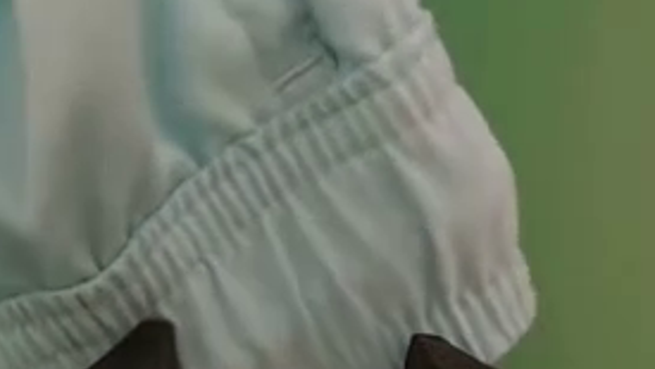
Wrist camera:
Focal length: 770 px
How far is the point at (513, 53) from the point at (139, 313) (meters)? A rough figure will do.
0.08 meters
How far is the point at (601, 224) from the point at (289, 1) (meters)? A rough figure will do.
0.07 meters
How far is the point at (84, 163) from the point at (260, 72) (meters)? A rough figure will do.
0.03 meters
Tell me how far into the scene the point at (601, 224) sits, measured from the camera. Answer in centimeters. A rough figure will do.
14 centimeters
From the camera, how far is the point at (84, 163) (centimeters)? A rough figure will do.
11 centimeters
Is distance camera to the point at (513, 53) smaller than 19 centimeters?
Yes
